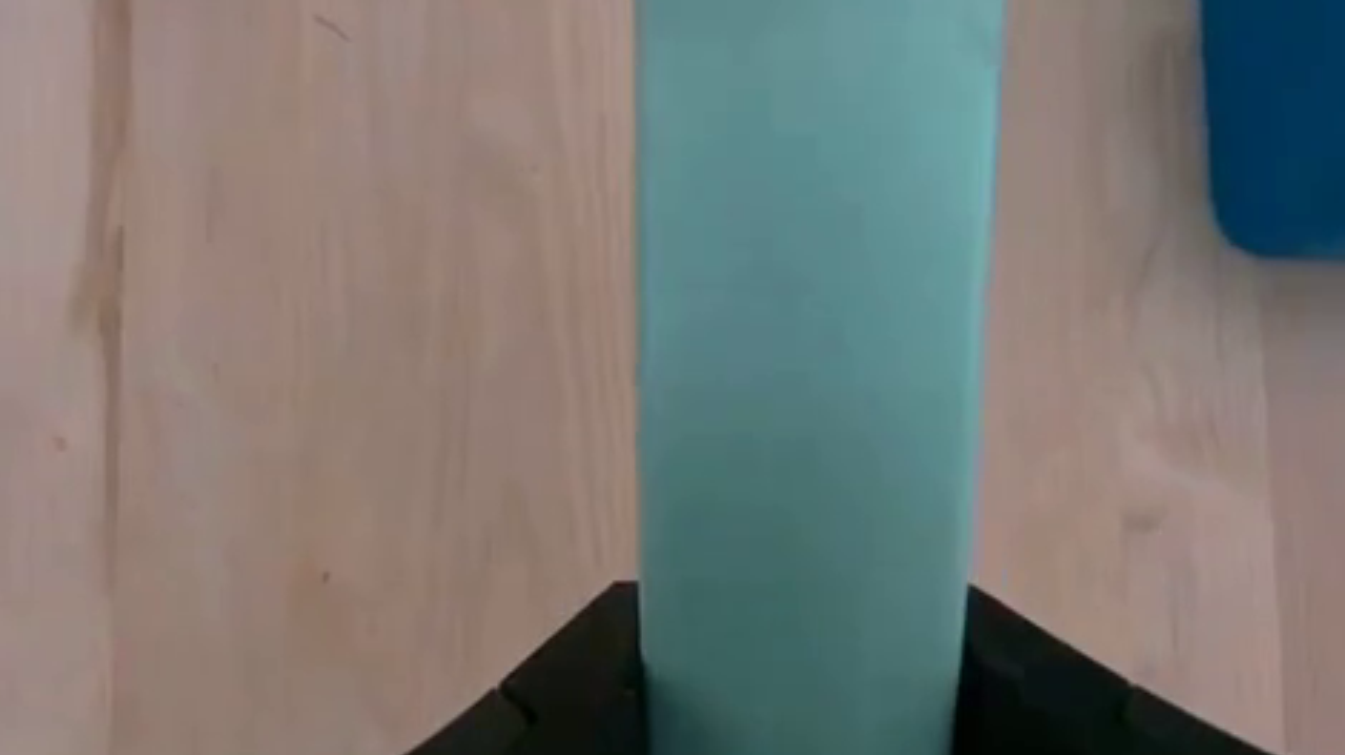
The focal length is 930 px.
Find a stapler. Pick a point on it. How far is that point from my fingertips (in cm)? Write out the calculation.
Where the fingertips would meet: at (773, 604), depth ≈ 10.9 cm
Stapler: at (822, 416), depth ≈ 7.4 cm
Forward = object depth - fingertip depth = 7.4 - 10.9 = -3.5 cm
Right of the fingertips ≈ 0.0 cm
Down from the fingertips ≈ -2.1 cm
Total distance = sqrt(forward^2 + right^2 + down^2) = sqrt((-3.5)^2 + 0.0^2 + (-2.1)^2) = 4.1 cm
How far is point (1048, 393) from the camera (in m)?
0.270
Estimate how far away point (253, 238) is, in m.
0.255
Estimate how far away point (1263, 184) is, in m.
0.255
